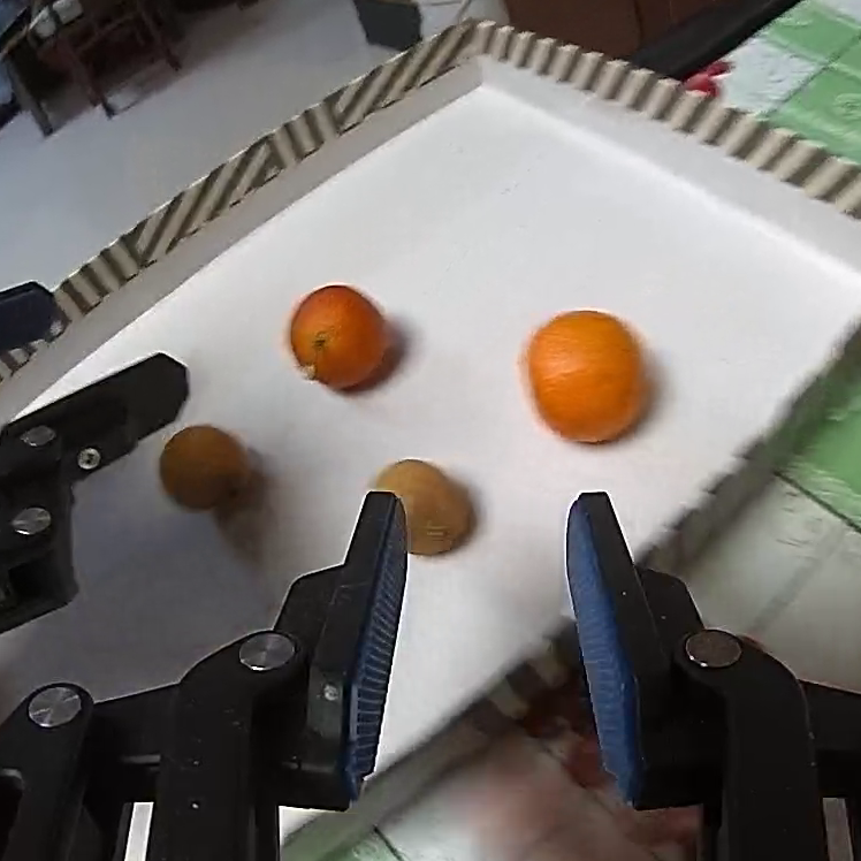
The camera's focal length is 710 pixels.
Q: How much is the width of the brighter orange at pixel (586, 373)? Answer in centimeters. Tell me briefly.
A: 3.0 centimeters, roughly.
